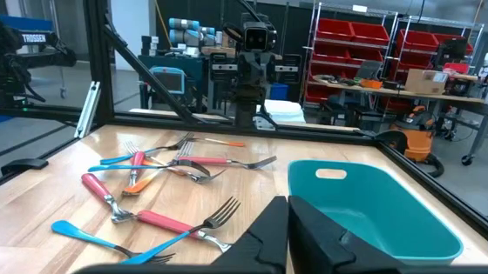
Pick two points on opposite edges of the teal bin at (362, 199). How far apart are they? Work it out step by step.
Physical size: about 20.9 cm
Edges: (300, 160), (456, 256)
Size in pixels = sqrt((456 - 300)^2 + (256 - 160)^2) = 183 px
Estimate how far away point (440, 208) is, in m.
0.473
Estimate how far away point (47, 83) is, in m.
4.002
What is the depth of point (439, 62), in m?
3.692
